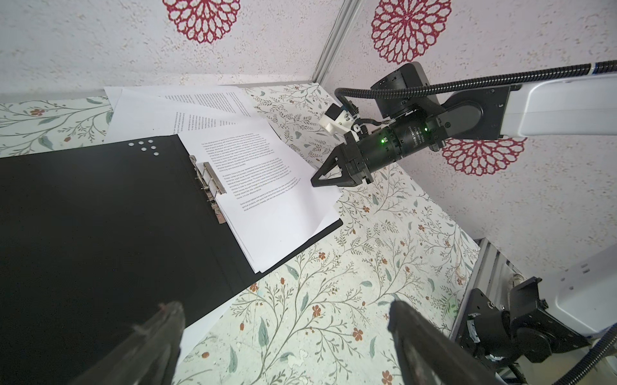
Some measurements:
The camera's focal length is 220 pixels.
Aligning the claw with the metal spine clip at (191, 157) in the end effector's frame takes 18.1 cm to the left and 4.1 cm down.
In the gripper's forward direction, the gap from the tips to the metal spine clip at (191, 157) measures 33.1 cm.
